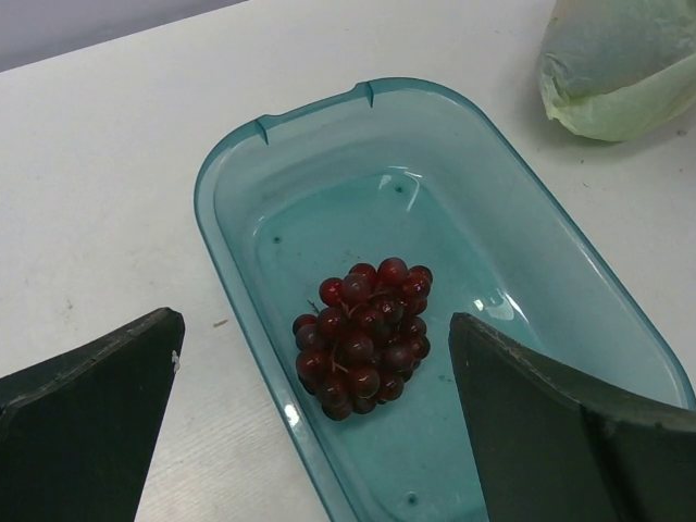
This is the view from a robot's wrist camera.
the teal tray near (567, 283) left-right relation to gripper	Right.
end effector approach offset of the teal tray	137 millimetres.
